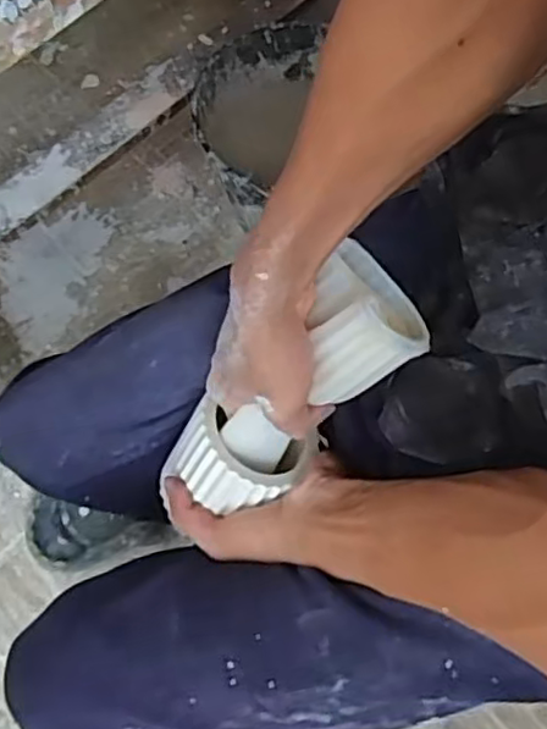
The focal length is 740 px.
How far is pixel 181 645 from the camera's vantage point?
19.12 inches

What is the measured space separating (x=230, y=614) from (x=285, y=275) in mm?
216

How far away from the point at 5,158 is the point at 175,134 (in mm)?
299

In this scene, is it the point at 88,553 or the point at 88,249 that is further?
the point at 88,249

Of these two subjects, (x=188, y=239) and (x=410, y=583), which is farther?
(x=188, y=239)

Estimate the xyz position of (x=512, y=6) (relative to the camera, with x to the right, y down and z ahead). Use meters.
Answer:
(0.094, -0.141, 0.273)

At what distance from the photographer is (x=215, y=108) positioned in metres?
1.023

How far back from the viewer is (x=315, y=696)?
459 mm

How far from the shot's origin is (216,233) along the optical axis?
3.831ft

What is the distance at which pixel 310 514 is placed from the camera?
0.484 meters

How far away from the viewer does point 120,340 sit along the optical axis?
0.537 metres

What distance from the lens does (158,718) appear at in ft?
1.654

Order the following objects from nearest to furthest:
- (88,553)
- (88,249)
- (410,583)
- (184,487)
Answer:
(410,583)
(184,487)
(88,553)
(88,249)

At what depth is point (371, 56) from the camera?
28.9 cm

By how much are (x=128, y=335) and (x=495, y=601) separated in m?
0.298

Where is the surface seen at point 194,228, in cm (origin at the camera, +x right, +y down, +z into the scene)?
(-13.0, -22.3, 116.9)

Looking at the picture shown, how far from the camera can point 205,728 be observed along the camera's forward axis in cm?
49.6

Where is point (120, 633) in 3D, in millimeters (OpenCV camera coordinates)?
(-98, 161, 499)

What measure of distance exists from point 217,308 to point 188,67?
2.420 ft

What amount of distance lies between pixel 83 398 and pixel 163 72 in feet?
2.454

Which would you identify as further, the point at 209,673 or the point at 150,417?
the point at 150,417

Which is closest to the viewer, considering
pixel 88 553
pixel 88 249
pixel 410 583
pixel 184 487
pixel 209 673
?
pixel 410 583

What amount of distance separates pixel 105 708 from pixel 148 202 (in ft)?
2.725
